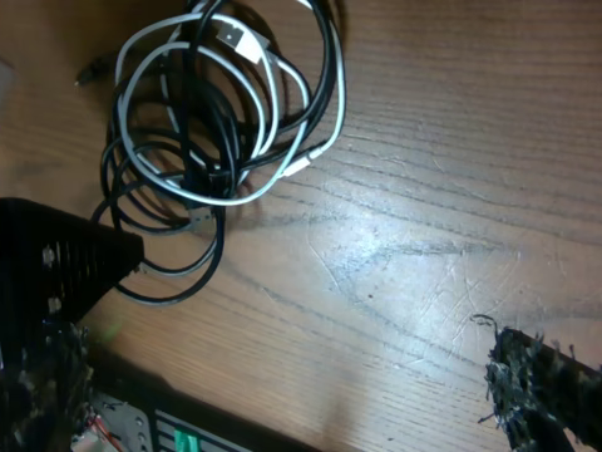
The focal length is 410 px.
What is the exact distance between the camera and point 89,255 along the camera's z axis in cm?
18.6

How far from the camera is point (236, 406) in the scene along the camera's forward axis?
13.26 inches

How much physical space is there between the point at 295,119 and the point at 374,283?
0.347ft

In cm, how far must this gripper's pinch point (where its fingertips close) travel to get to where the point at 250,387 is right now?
24.8

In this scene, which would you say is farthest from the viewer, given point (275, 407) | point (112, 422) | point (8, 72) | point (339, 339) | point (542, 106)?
point (112, 422)

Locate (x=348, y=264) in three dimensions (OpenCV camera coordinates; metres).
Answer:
(0.028, 0.023, 0.247)

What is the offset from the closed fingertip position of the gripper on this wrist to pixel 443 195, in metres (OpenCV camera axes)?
(0.078, -0.050, 0.116)

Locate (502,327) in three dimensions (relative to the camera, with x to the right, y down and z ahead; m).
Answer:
(0.109, 0.055, 0.228)

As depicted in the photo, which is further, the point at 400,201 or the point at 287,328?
the point at 287,328

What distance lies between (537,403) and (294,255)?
0.182 metres

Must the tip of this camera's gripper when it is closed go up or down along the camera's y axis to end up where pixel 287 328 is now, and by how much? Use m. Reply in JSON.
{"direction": "down", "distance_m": 0.037}

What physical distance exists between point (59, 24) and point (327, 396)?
0.311 meters

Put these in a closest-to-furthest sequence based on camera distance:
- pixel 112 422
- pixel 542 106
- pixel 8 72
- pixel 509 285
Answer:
pixel 8 72 < pixel 542 106 < pixel 509 285 < pixel 112 422

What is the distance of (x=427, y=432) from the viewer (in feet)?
0.902

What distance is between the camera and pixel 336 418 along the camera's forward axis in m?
0.300

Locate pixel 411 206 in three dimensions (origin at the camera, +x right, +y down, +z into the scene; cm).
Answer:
(5.8, -1.0, 21.9)

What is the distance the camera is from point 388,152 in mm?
213

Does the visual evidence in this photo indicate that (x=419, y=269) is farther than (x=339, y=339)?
No

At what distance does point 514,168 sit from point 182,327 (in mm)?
257

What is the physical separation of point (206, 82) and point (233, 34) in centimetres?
2.9

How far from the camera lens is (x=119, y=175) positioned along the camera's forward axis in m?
0.258

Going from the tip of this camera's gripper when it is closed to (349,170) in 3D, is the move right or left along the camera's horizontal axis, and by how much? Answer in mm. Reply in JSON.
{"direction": "right", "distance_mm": 32}

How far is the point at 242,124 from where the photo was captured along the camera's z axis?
232 millimetres

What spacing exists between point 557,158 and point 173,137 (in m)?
0.201

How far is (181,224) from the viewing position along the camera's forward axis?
27.6cm

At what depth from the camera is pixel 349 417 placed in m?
0.295

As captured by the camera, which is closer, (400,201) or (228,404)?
(400,201)
